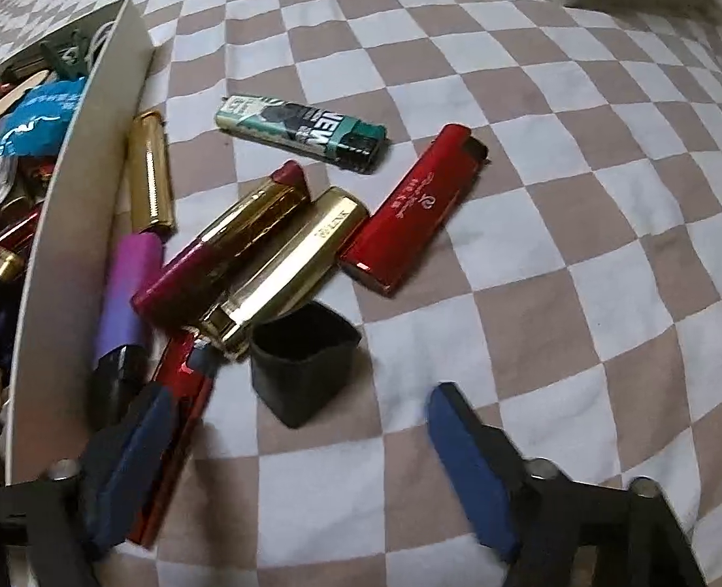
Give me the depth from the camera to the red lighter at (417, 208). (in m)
It's roughly 0.144 m from the lens.

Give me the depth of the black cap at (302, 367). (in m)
It's roughly 0.103 m from the lens.

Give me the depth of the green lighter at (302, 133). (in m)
It's roughly 0.164 m from the lens.

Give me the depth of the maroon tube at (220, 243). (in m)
It's roughly 0.135 m from the lens.

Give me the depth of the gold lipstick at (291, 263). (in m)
It's roughly 0.139 m from the lens.

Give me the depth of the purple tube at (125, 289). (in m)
It's roughly 0.137 m from the lens.

